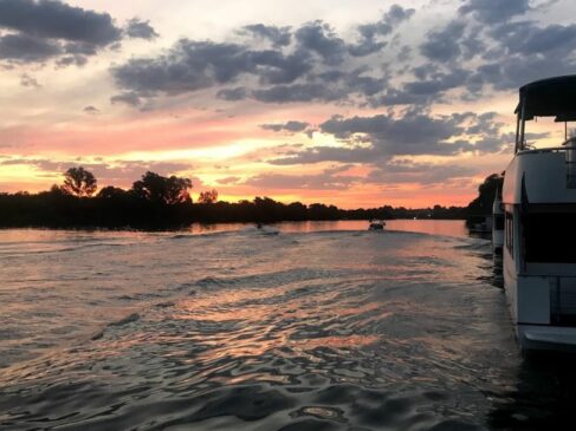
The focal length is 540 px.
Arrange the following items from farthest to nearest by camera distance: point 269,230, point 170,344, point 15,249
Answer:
point 269,230
point 15,249
point 170,344

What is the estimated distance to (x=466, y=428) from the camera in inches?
271

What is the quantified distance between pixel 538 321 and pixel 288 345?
5014mm

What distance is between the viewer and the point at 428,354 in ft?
35.3

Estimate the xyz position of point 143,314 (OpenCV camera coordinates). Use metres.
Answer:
(-4.27, 2.94, 16.03)

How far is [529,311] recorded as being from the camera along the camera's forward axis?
9454 millimetres

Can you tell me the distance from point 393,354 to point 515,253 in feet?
10.2

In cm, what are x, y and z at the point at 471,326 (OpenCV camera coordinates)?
(469, 285, 1373)

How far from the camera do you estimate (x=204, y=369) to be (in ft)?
32.3

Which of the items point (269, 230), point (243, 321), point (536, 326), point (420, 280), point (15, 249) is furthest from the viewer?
point (269, 230)

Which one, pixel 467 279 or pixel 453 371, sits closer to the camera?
pixel 453 371

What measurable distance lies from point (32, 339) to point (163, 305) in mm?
5078

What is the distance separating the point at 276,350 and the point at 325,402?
338 centimetres

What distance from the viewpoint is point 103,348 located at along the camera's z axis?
11747 mm

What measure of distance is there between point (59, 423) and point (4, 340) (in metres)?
6.72

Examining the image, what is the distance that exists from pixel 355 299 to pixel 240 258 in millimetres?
19635

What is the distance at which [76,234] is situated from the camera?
2873 inches

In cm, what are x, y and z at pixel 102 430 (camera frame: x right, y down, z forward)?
(-240, 278, 700)

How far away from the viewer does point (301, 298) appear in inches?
742

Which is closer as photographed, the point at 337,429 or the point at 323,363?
the point at 337,429

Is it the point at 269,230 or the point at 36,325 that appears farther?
the point at 269,230

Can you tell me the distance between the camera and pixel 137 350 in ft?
37.9

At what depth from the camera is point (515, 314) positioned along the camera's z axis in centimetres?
1037
